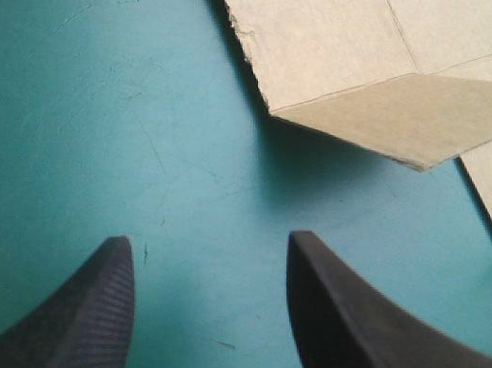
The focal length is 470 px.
Along the line the hand is pointing, how far ahead of the fingertips does the lifted strip at (400, 114) lie? (Unit: millimeters) No need to be exact. -> Measured along the approach axis, the fingertips are short of the lifted strip at (400, 114) by 88 mm.
need to line the fingers up with the lifted strip at (400, 114), which way, left or right? -> Relative to the end effector, the lifted strip at (400, 114) falls on the right.
Tell me whether the hand should shift up or down, as the wrist camera sees it, to point at the lifted strip at (400, 114). -> To point right at the lifted strip at (400, 114), the image-frame shift for the gripper is up.
